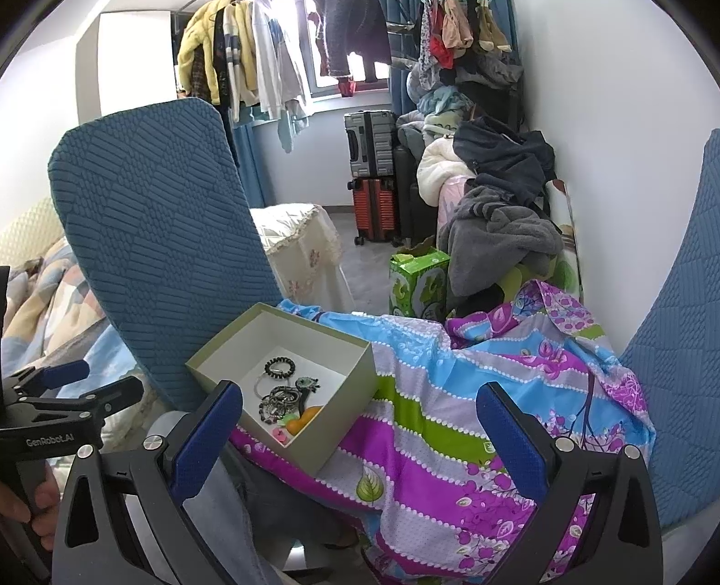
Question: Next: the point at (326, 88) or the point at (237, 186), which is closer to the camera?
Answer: The point at (237, 186)

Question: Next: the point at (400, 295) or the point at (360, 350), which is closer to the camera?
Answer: The point at (360, 350)

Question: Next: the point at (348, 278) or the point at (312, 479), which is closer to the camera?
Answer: The point at (312, 479)

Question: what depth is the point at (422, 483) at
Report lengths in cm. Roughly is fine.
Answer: 29 cm

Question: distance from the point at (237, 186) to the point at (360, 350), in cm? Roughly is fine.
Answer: 38 cm

